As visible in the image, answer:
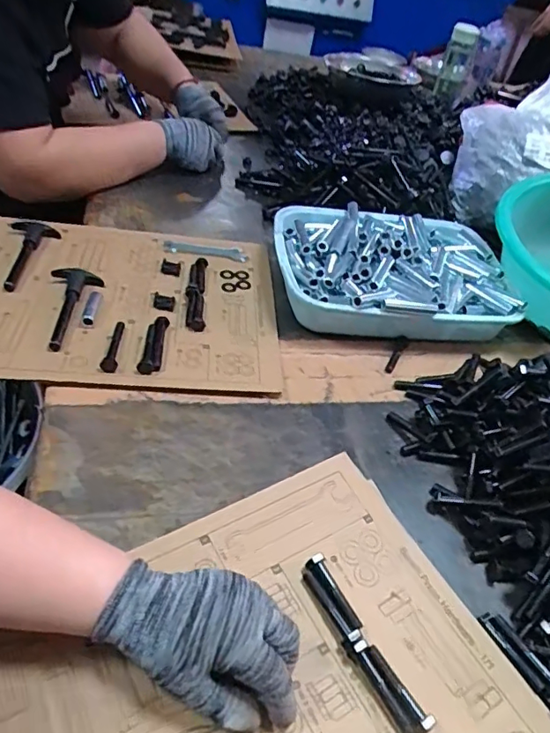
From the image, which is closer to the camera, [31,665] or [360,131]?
[31,665]

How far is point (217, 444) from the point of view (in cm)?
52.4

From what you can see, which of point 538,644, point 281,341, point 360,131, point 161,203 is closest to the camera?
point 538,644

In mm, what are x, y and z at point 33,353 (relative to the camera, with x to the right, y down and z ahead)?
(-247, -13, 570)

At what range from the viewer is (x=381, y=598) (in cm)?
42.3

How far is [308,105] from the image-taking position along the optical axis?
4.016ft

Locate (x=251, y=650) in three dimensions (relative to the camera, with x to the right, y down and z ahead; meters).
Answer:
(-0.014, 0.173, 0.334)

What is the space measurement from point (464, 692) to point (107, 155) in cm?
87.9

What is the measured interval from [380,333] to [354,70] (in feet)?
2.65

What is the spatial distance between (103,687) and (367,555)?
21.2cm

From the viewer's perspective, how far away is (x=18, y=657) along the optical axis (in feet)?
1.18

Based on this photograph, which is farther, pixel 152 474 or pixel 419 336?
pixel 419 336

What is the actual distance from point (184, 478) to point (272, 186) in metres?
0.59

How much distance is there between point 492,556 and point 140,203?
2.287ft

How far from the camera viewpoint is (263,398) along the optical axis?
0.57 metres

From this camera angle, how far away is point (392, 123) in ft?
3.43

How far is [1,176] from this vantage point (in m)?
0.92

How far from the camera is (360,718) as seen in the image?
0.36m

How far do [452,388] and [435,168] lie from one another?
0.52 m

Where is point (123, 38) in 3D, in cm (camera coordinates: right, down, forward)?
(-32.3, -70.4, 115.9)

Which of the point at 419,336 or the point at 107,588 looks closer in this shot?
the point at 107,588

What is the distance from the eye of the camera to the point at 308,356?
2.091 ft

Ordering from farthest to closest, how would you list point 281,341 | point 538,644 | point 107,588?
point 281,341, point 538,644, point 107,588
